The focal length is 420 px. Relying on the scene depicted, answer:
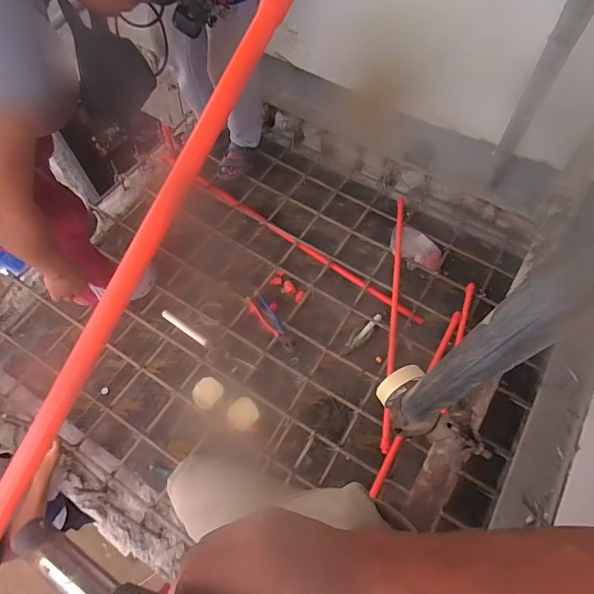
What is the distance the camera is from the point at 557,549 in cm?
29.0

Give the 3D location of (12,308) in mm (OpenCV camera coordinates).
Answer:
(-1064, 43, 1551)

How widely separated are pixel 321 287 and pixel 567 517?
0.941m

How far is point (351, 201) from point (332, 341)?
0.596m

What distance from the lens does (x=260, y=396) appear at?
1.356m

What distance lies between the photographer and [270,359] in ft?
4.594

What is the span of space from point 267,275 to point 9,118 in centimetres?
96.0

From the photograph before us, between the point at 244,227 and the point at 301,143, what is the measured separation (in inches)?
19.55

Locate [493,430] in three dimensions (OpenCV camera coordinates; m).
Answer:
(0.640, 0.434, 1.352)

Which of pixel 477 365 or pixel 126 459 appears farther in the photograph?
pixel 126 459

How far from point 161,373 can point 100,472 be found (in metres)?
0.342

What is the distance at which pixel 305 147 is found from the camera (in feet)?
6.016

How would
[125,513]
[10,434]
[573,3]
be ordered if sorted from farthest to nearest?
[10,434], [125,513], [573,3]

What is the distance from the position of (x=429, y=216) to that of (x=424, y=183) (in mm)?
135

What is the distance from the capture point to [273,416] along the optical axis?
4.281 ft

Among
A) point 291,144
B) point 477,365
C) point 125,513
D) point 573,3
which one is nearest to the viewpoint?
point 477,365

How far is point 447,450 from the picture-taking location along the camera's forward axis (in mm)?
609

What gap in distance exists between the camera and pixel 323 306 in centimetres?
150.3

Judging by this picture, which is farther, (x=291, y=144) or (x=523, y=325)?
(x=291, y=144)

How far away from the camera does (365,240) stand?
61.94 inches

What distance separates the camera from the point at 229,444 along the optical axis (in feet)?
4.173

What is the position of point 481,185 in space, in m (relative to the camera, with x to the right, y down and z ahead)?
(0.671, -0.405, 1.511)

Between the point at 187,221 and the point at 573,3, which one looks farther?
the point at 187,221
